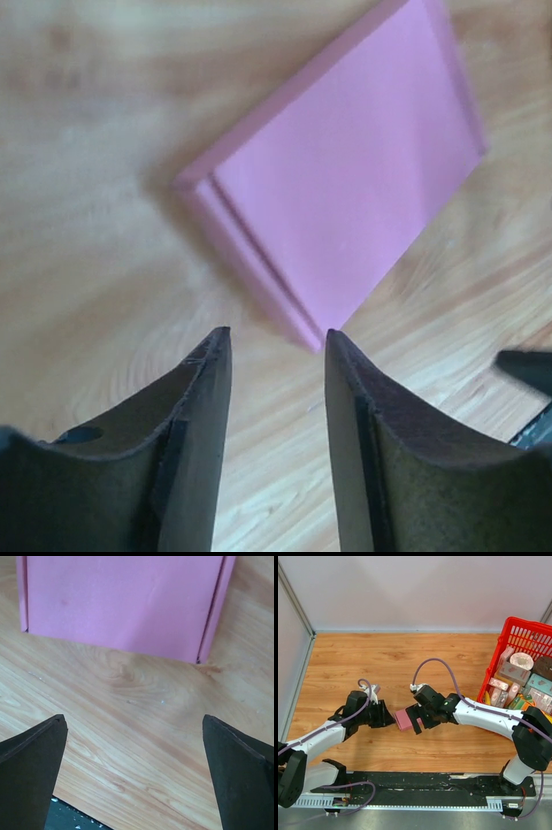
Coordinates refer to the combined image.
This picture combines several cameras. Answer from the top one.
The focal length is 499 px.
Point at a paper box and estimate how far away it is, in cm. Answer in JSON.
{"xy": [348, 172], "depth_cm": 18.2}
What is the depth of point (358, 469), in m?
0.089
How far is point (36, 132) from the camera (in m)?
0.143
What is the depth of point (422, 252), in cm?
25.4
